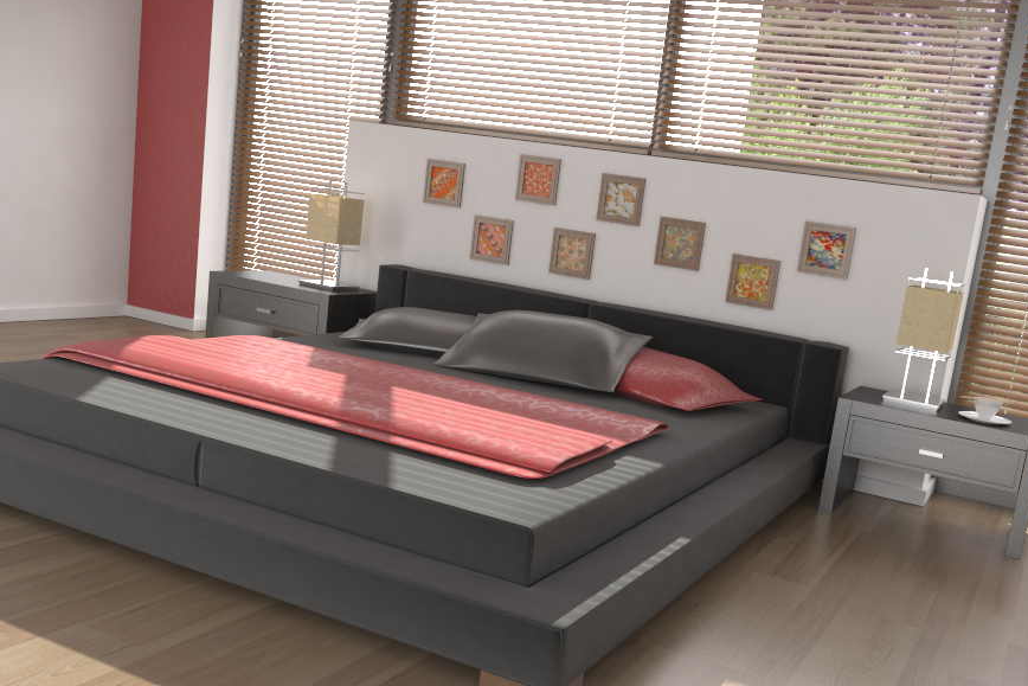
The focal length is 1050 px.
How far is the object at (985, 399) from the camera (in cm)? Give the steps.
Opposite edges: (959, 399), (1009, 401)
True size ~ 17.3 cm
Size in the image = sqrt((1009 - 959)**2 + (401 - 399)**2) = 50 px
Distance = focal length * true size / size in the image = 1050 * 17.3 / 50 = 363.3 cm
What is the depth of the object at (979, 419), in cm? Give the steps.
Opposite edges: (958, 414), (1011, 422)
True size ~ 18.8 cm
Size in the image = sqrt((1011 - 958)**2 + (422 - 414)**2) = 54 px
Distance = focal length * true size / size in the image = 1050 * 18.8 / 54 = 365.6 cm
